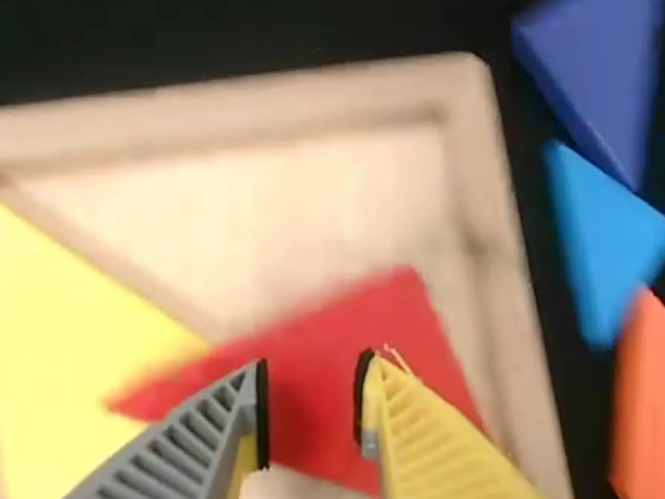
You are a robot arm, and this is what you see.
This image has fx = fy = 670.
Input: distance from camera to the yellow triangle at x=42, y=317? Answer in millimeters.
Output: 134
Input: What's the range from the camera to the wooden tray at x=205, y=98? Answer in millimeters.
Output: 145
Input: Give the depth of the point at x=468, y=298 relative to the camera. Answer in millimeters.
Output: 155
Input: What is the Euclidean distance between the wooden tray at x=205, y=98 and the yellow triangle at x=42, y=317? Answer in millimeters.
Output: 57
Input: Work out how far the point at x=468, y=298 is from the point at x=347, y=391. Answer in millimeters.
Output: 35
